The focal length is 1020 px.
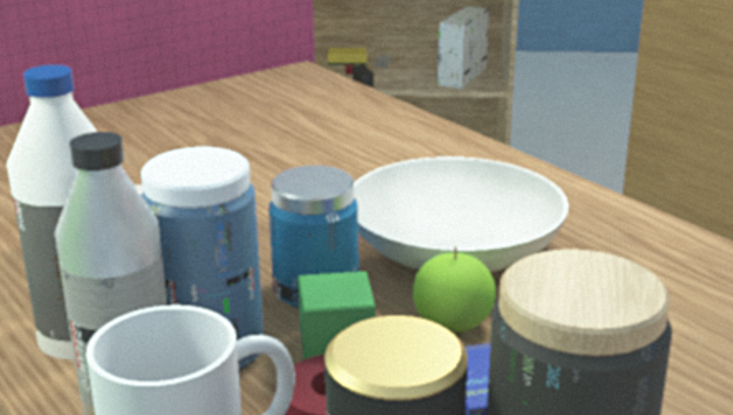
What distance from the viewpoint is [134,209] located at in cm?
59.9

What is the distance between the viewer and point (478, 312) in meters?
0.720

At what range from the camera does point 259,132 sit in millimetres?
1118

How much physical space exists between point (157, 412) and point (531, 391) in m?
0.191

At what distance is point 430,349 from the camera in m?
0.524

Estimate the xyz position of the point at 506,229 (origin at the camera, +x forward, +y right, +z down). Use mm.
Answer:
(883, 122, 19)

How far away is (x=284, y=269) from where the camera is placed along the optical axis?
0.762m

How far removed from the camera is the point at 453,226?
89.5cm

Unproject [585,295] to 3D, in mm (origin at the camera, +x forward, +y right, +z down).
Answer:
(492, 106, 43)

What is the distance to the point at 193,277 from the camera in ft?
2.141

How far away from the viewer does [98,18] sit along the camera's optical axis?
3.821 feet

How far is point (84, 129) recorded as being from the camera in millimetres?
673

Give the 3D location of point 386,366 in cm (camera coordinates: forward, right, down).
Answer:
(51.1, 1.0, 8.0)
